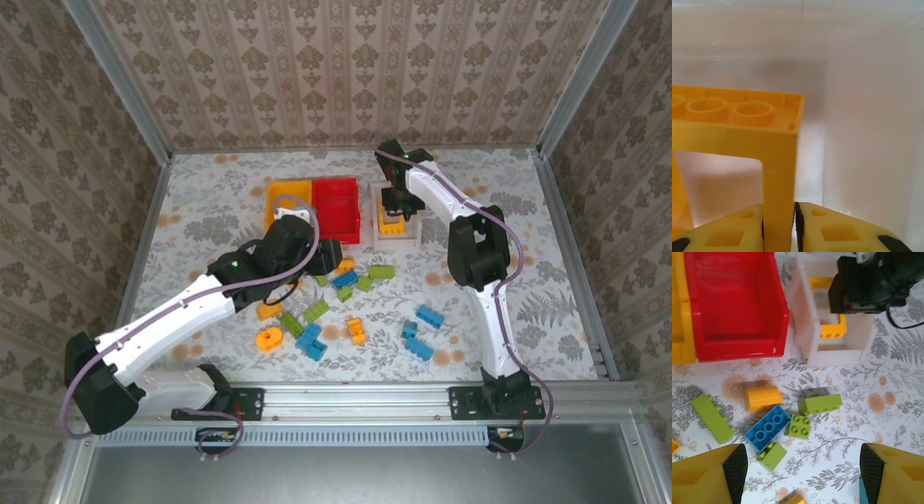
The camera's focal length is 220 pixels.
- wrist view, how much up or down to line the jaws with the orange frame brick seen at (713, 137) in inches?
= 1.7 up
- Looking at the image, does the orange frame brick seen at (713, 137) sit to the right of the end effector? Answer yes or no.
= no
